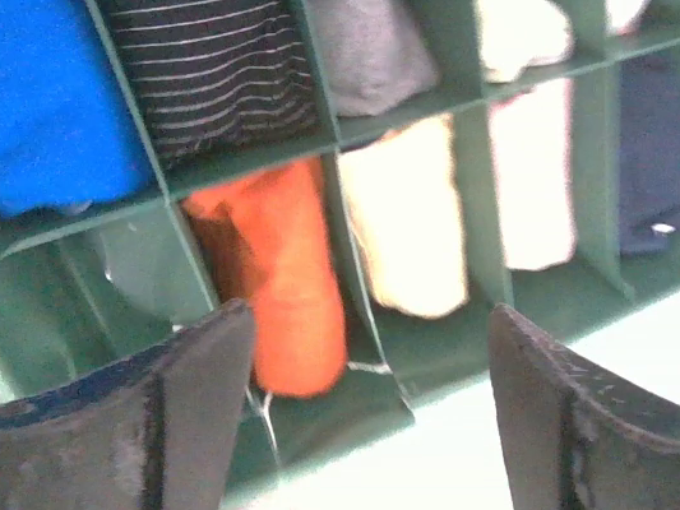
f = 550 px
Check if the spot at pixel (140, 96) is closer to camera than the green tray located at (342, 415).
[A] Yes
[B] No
A
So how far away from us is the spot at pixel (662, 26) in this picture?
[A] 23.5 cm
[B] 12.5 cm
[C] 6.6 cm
A
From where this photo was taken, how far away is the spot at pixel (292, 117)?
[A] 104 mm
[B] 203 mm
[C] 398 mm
B
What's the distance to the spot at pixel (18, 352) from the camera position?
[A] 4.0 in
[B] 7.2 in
B
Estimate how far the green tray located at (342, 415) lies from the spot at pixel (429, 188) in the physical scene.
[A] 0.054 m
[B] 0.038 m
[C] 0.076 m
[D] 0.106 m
D
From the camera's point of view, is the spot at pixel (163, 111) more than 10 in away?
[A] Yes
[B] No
B
